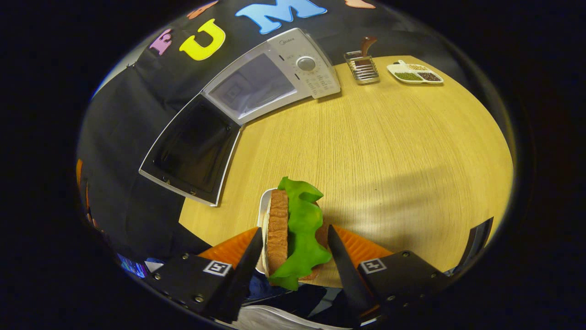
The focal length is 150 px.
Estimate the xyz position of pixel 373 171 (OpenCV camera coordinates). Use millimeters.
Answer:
(121, 7, 202)

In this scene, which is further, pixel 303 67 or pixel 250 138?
pixel 250 138

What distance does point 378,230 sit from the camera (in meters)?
0.157

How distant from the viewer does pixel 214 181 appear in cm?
37.6

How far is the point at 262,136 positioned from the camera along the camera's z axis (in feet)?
1.369

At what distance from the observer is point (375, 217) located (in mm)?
168

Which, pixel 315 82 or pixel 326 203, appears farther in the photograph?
pixel 315 82

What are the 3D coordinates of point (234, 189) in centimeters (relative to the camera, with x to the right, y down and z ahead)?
(-15.8, 6.4, 36.5)

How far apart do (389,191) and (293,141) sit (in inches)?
9.18

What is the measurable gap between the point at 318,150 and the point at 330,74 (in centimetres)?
21.2

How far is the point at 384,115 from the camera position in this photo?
23.3 centimetres

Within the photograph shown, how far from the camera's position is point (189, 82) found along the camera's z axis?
569 mm

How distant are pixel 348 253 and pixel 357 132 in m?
0.235

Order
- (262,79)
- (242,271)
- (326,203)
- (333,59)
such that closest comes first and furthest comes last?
(242,271) < (326,203) < (262,79) < (333,59)

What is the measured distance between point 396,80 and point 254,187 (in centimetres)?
48.1

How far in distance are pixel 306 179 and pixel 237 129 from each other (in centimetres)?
38.4

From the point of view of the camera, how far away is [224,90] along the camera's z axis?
14.80 inches

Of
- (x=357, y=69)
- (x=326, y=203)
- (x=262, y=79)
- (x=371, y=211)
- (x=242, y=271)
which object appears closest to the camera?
(x=242, y=271)

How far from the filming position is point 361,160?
22.2 cm

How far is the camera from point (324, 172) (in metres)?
0.250

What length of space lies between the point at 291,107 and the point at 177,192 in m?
0.413

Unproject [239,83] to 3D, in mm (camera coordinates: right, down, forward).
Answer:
(-169, -293, 360)
